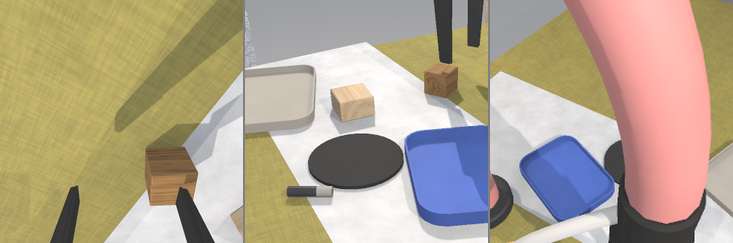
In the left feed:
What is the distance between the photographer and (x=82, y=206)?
0.206m

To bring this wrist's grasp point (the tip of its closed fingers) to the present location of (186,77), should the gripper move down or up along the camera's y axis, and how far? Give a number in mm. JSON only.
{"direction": "up", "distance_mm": 80}

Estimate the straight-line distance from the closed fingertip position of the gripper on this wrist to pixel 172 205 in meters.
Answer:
0.093

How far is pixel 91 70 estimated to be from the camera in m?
0.139

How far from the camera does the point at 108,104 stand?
15.1 centimetres

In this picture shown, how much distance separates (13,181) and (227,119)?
0.195m

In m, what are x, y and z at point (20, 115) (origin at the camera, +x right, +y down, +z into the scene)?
(-0.078, -0.005, 0.153)

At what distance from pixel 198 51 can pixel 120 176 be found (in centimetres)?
12.1

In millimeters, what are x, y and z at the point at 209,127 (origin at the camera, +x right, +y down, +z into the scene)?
(69, 4, 164)

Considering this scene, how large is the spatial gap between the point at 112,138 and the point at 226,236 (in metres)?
0.186

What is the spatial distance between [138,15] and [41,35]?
6.2 centimetres

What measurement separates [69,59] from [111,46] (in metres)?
0.030

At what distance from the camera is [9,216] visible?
210 mm

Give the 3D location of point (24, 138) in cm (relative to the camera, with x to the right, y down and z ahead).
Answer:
(-8.0, 1.4, 16.3)

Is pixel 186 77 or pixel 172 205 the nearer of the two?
pixel 186 77

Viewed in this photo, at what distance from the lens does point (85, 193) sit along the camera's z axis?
196 millimetres

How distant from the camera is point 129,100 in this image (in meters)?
0.150

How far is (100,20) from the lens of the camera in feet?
0.406

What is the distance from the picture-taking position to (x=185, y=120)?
16.1 cm

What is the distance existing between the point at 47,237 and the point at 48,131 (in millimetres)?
146

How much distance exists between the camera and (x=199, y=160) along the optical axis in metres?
0.180
